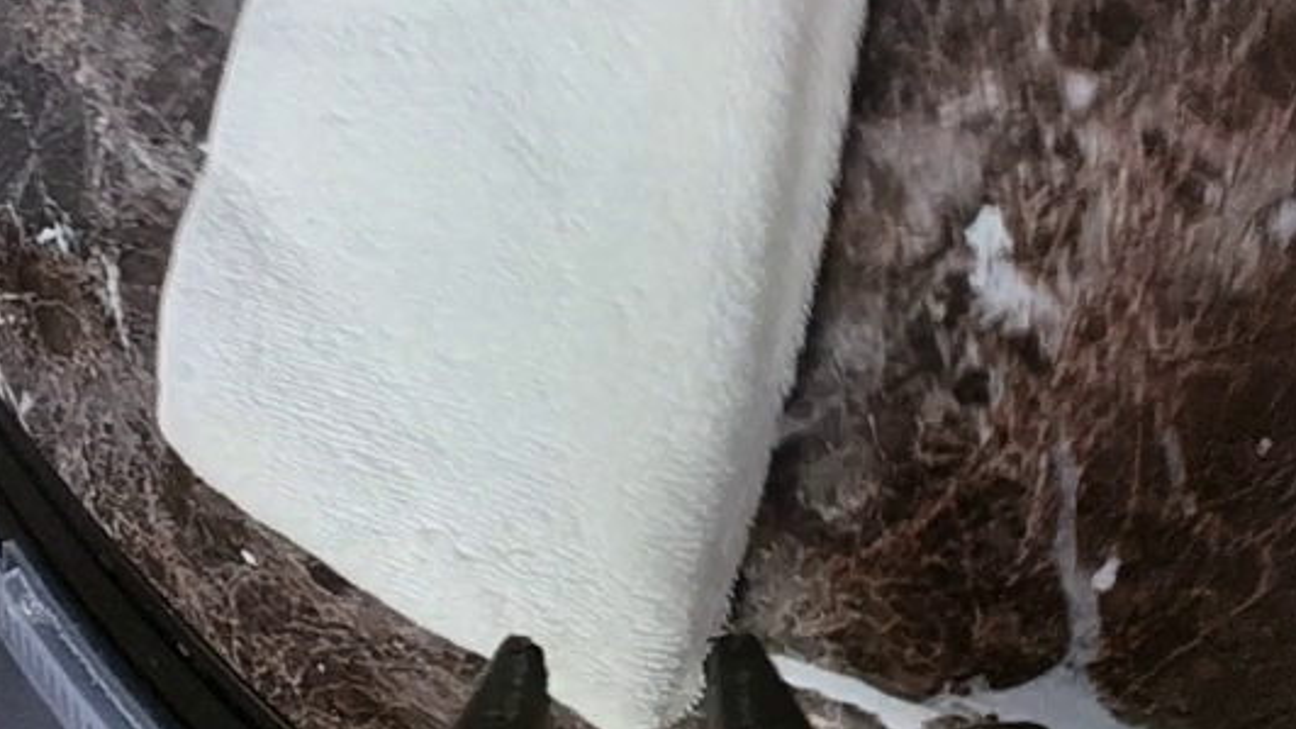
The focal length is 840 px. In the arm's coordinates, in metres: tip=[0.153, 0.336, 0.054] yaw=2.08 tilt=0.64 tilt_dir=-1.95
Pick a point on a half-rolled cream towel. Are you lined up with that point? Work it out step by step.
Half-rolled cream towel: pixel (505, 223)
Where the gripper would land, going straight down: (697, 607)
Error right in the image ~ -0.033 m
Error up in the image ~ 0.057 m
Image right, in the arm's axes = (cos(yaw), sin(yaw)) = (cos(2.08), sin(2.08)) = (-0.487, 0.873)
Image up, in the arm's axes = (-sin(yaw), cos(yaw)) = (-0.873, -0.487)
Move = error right * image right + error up * image up = -0.033 * (-0.487, 0.873) + 0.057 * (-0.873, -0.487) = (-0.034, -0.057) m
New position = tip + move = (0.153, 0.336) + (-0.034, -0.057) = (0.119, 0.279) m
Length of the move = sqrt((-0.034)**2 + (-0.057)**2) = 0.066 m
Lined up (within 0.02 m)? 0.066 >= 0.02, so no
